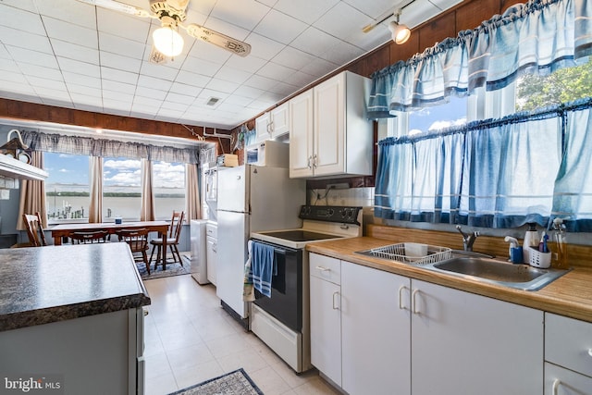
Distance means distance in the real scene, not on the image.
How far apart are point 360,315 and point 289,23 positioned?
6.71ft

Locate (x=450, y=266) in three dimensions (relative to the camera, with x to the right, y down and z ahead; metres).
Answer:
(0.86, 0.39, 1.49)

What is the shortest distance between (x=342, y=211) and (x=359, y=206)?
150 mm

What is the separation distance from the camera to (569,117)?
4.24 ft

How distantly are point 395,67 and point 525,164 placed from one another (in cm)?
112

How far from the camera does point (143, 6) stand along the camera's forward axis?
5.98ft

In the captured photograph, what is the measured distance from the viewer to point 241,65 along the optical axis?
8.48 feet

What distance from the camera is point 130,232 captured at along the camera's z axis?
4.23 meters

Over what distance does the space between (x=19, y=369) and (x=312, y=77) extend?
9.45 feet

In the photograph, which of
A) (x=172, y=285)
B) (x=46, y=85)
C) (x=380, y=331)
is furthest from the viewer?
(x=172, y=285)

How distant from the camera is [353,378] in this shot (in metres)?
1.56

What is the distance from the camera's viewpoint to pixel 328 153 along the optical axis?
7.23 ft

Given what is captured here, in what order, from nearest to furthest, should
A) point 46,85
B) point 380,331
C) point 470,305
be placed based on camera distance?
point 470,305
point 380,331
point 46,85

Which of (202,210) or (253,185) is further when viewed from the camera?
(202,210)

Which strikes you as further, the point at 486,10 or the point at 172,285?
the point at 172,285

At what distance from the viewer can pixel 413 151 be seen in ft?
6.43

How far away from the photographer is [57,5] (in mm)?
1805

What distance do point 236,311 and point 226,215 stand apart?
97cm

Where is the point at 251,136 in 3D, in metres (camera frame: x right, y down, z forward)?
(-0.67, -0.92, 4.02)

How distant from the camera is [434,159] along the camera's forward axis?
1.85m

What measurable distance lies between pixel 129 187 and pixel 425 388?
19.5 ft

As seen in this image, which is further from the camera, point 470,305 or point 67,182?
point 67,182

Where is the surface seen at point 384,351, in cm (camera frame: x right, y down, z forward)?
(46, 80, 139)
